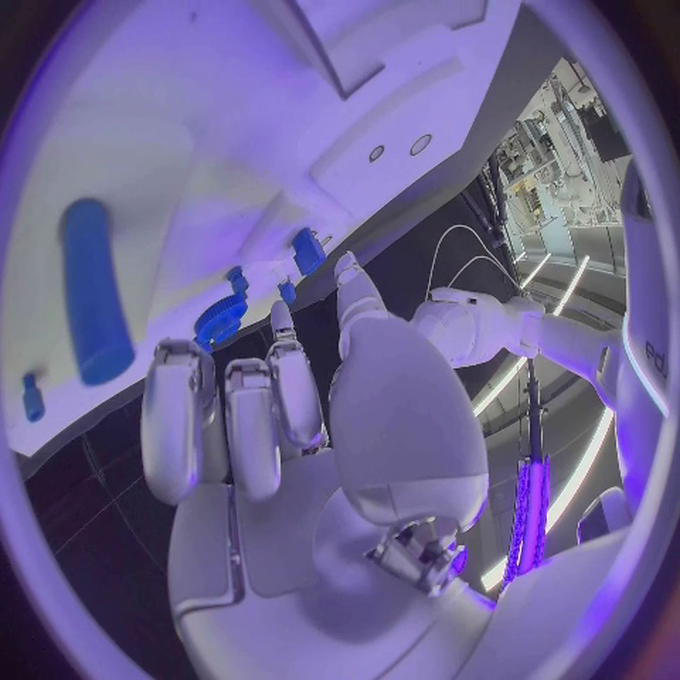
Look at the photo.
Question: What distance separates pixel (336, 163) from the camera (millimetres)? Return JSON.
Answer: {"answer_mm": 97}

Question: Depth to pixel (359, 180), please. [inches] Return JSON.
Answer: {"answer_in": 5.0}

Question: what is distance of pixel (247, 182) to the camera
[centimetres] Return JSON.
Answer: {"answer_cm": 7.7}

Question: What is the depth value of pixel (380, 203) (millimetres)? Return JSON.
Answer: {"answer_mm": 203}

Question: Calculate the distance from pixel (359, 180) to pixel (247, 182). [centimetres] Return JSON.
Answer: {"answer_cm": 8.7}

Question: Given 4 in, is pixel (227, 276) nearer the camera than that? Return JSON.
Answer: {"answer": false}

